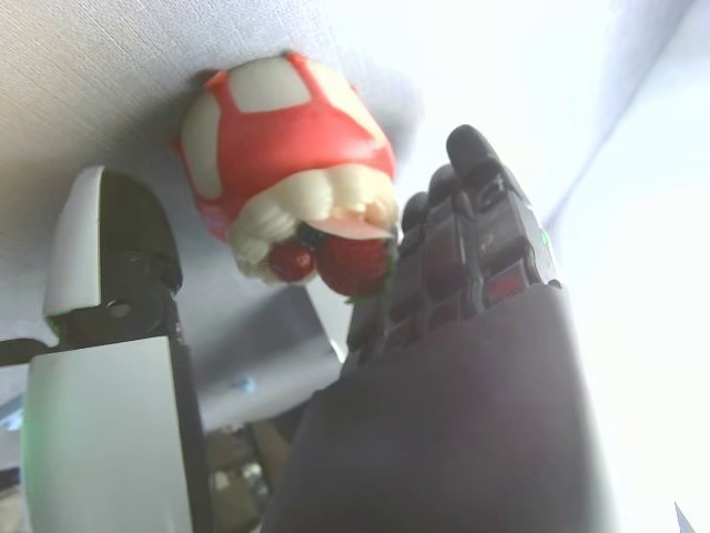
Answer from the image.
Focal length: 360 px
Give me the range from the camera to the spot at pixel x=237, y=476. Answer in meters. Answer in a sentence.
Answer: The spot at pixel x=237, y=476 sits 2.00m from the camera.
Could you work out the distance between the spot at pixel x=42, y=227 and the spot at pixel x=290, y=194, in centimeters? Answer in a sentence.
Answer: From the spot at pixel x=42, y=227 to the spot at pixel x=290, y=194 it is 9cm.
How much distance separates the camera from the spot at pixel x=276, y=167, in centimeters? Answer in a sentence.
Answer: Seen from the camera, the spot at pixel x=276, y=167 lies at a depth of 10cm.
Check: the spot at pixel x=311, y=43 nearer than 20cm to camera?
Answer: Yes
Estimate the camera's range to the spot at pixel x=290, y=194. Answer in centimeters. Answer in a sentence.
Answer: The z-distance from the camera to the spot at pixel x=290, y=194 is 10cm.
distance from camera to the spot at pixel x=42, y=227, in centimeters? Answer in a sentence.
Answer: The distance between the lens and the spot at pixel x=42, y=227 is 12cm.
